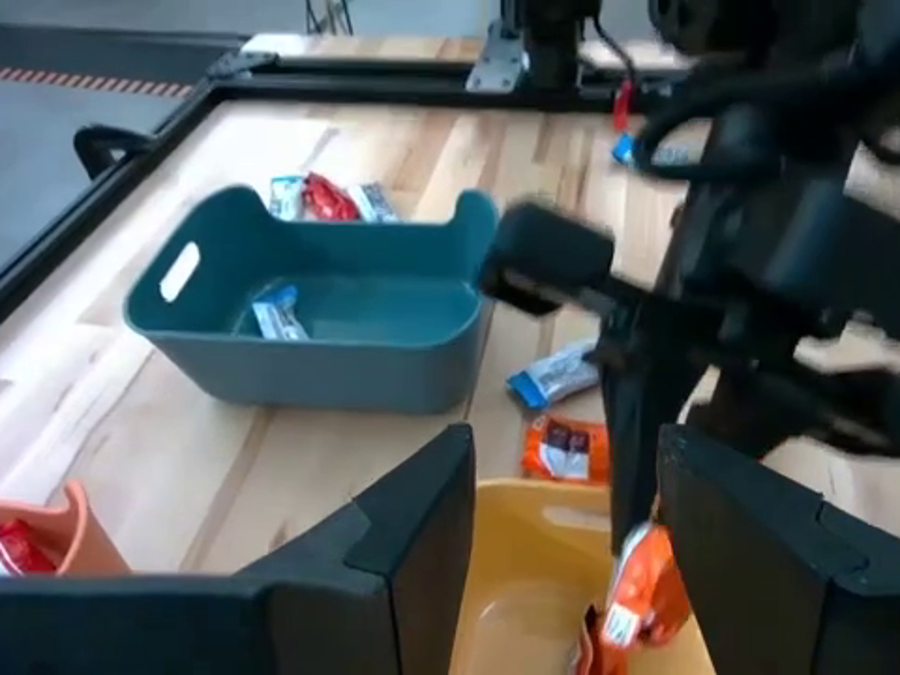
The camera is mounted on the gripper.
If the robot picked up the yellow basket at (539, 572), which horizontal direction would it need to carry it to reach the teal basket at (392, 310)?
left
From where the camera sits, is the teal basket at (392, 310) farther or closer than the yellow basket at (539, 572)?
farther
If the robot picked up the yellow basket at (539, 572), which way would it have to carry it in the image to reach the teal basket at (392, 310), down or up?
up
